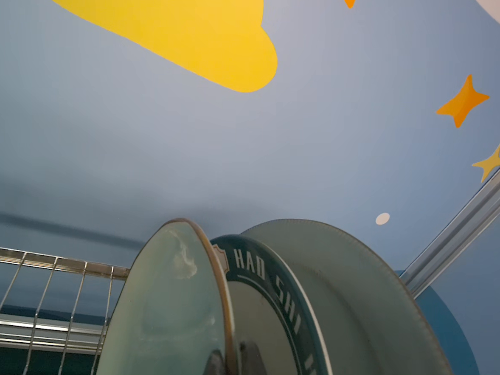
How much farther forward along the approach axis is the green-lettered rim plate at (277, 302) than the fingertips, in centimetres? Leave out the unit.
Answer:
4.8
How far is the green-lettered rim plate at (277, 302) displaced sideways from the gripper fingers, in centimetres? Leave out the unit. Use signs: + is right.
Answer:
2.8
